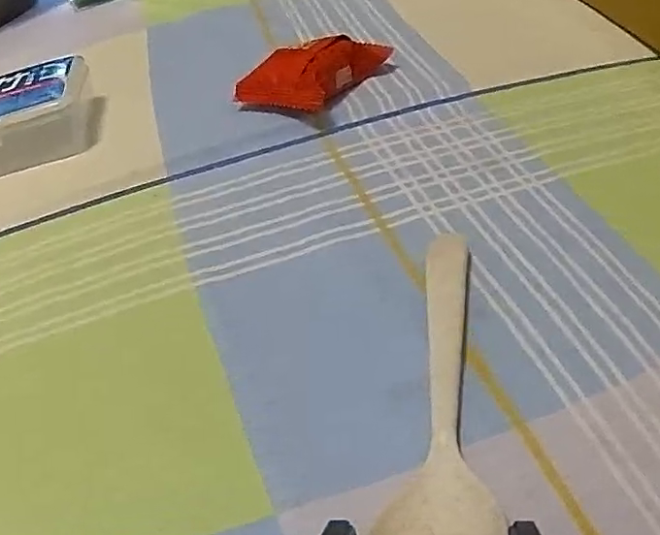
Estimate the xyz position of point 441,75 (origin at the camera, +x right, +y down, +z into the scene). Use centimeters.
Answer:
(5.1, -9.4, 34.0)

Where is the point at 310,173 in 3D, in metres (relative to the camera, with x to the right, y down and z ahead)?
(-0.008, -0.038, 0.289)

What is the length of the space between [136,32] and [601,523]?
0.384m

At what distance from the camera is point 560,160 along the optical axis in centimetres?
27.9

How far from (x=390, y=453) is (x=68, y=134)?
22.0 cm

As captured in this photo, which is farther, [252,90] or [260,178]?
[252,90]

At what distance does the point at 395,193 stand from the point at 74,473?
15.3 centimetres

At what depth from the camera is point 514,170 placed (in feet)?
0.906

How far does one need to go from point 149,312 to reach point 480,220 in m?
0.120

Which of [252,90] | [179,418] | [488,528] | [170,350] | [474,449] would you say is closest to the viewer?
[488,528]

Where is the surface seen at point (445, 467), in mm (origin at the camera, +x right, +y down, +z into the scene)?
(28, 49, 170)

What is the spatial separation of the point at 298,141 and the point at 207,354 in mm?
119

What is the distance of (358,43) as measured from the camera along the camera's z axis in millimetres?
339

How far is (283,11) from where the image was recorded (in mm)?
418

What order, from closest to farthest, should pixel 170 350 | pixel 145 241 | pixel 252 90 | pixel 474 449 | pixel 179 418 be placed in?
pixel 474 449 < pixel 179 418 < pixel 170 350 < pixel 145 241 < pixel 252 90

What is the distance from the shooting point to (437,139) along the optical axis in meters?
0.298

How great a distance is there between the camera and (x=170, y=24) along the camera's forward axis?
42.5 cm

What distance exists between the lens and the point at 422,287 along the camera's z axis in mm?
233

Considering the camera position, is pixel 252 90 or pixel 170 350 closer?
pixel 170 350

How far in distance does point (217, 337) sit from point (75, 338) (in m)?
0.052

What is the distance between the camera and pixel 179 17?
1.410 ft

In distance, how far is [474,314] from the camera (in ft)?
0.726

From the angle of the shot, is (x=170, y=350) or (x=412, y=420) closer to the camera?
(x=412, y=420)
